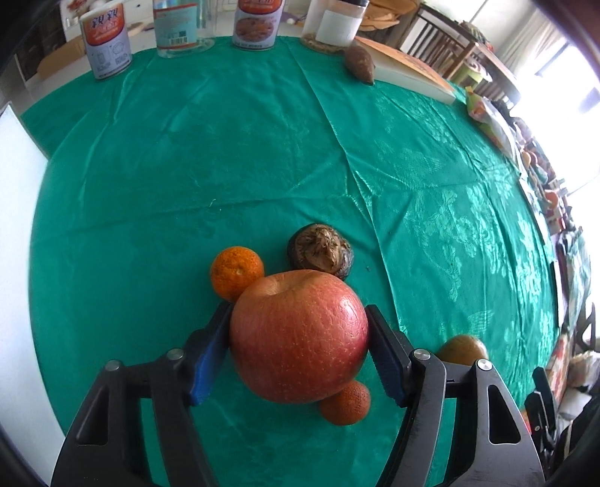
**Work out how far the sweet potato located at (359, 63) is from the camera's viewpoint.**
about 8.9 in

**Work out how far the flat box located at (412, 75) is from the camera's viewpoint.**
about 10.2 in

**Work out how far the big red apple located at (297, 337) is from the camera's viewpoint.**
about 3.2 in

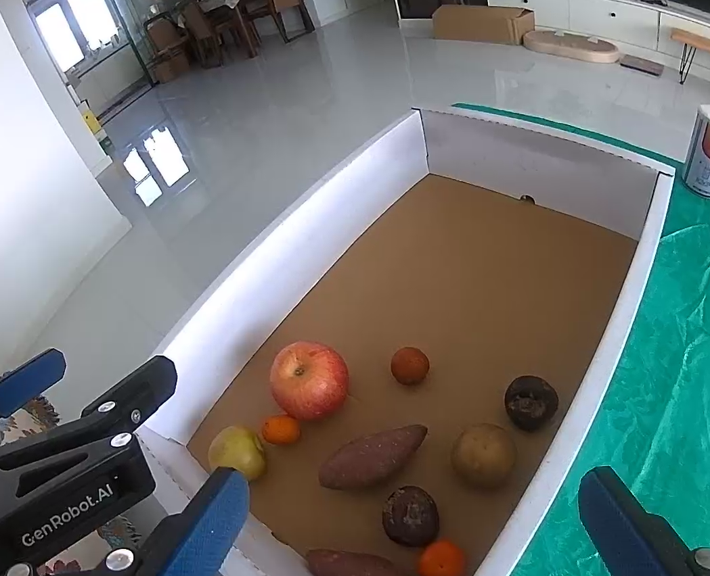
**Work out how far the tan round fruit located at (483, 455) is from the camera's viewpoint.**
about 9.4 in

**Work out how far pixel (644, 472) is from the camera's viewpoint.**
about 9.2 in

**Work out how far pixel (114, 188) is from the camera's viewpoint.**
about 91.3 in

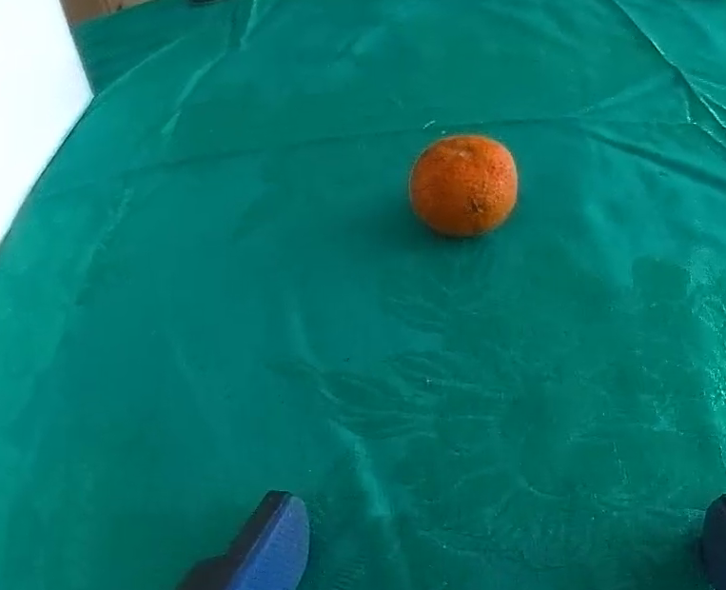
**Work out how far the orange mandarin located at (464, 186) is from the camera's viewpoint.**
about 6.3 in

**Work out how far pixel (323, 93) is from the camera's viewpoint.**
about 9.9 in

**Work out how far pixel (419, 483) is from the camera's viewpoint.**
about 4.8 in

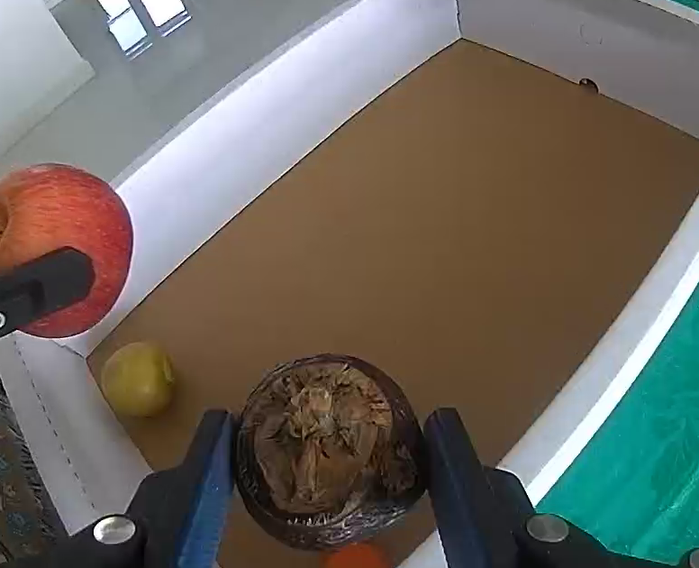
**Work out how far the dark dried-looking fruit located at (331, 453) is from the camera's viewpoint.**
about 3.9 in

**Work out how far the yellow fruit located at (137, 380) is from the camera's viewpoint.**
about 12.3 in

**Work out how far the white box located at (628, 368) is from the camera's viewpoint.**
about 7.8 in

